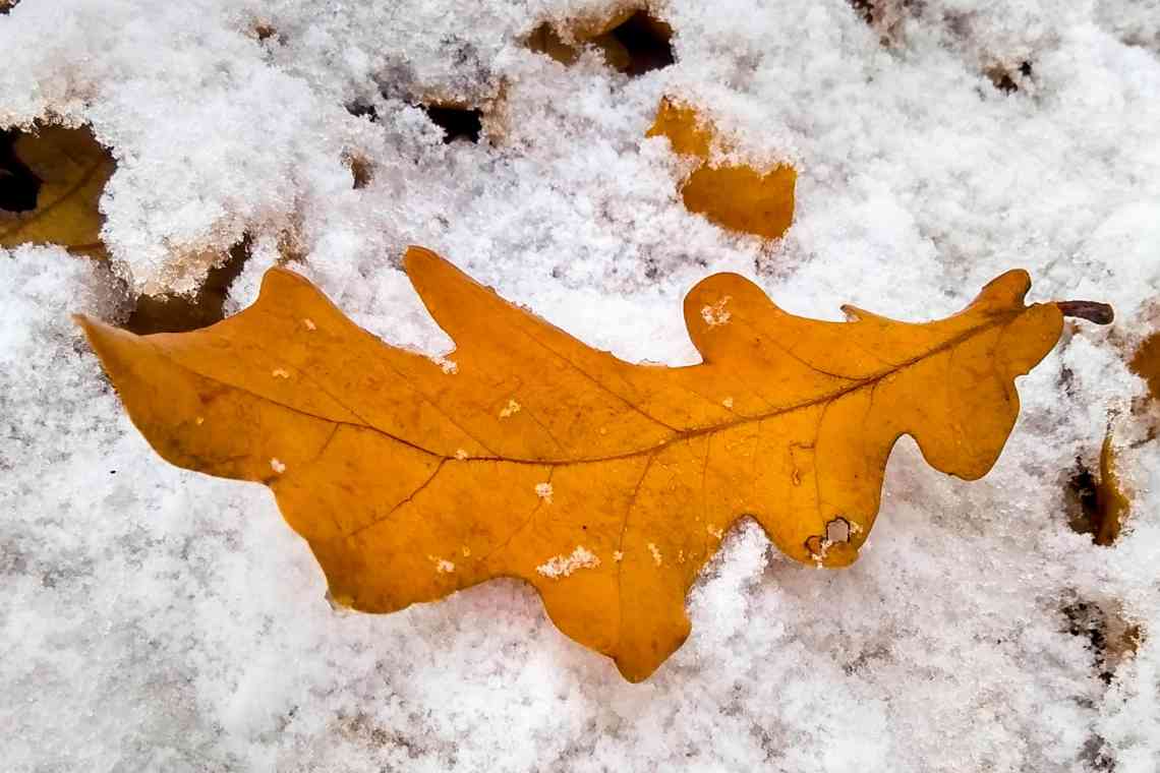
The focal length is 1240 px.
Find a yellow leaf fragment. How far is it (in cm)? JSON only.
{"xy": [572, 435], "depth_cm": 18.2}
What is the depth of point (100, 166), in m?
0.20
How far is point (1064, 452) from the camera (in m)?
0.20
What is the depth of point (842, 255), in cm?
21.2
